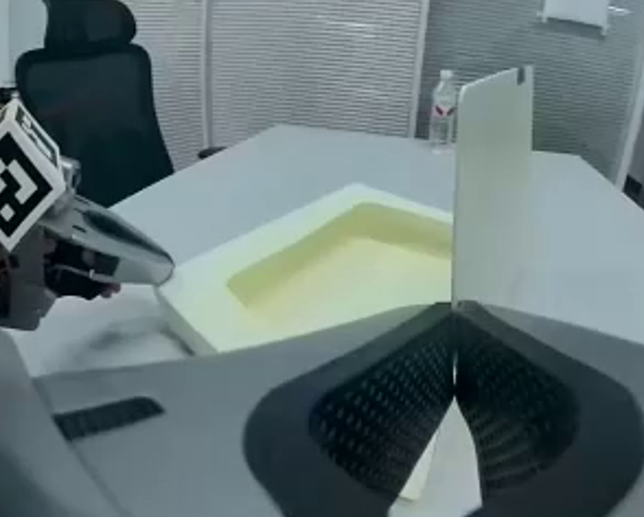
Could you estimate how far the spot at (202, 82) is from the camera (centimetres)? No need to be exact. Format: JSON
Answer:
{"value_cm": 158}
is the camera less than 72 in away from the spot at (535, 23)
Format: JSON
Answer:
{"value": true}
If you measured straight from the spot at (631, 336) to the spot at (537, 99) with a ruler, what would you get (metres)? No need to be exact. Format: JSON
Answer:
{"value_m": 1.26}
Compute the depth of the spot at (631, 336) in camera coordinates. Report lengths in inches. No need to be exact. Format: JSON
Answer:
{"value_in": 11}
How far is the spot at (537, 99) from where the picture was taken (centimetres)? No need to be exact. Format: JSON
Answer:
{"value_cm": 109}
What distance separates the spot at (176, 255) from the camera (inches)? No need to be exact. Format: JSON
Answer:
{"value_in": 19}
